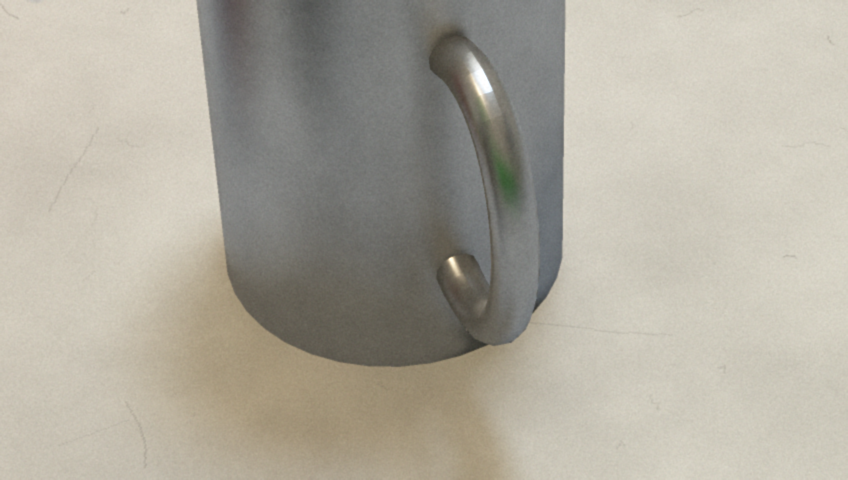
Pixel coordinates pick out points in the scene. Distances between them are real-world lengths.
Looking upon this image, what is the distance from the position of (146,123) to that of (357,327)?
0.340 feet

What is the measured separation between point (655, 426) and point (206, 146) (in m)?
0.144

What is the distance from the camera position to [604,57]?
0.650m

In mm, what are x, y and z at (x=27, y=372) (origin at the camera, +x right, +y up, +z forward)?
(-90, -30, 573)

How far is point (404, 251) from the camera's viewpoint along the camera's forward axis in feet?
1.793

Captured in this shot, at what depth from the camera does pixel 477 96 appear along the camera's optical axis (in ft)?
1.627

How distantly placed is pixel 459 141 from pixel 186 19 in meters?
0.159

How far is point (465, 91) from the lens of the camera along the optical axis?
498 millimetres

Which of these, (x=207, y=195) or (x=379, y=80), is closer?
(x=379, y=80)

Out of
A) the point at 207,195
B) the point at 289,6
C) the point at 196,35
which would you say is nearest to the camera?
the point at 289,6

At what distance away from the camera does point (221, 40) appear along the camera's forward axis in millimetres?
528

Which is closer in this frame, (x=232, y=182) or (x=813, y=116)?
(x=232, y=182)

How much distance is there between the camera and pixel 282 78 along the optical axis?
0.520m

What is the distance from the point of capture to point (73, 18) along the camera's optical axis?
0.668m

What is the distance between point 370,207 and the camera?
0.537m

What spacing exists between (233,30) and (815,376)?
15.4cm

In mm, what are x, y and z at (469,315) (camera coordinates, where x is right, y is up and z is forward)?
(10, -16, 540)
